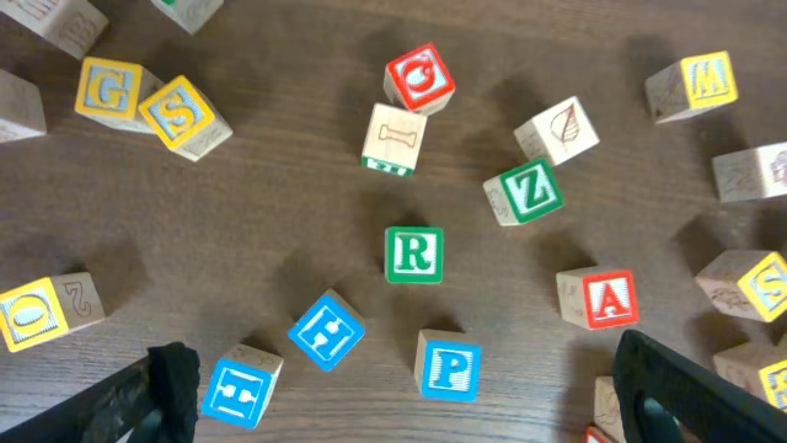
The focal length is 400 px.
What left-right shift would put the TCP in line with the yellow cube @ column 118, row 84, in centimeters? 14.6 cm left
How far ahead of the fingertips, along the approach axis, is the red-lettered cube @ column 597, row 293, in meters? 0.113 m
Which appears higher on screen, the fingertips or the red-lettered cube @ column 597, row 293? the red-lettered cube @ column 597, row 293
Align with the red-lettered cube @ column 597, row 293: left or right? right
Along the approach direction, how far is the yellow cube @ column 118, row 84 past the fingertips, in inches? 5.9 in
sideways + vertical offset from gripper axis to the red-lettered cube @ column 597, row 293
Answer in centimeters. 11.5 cm right, 6.2 cm down
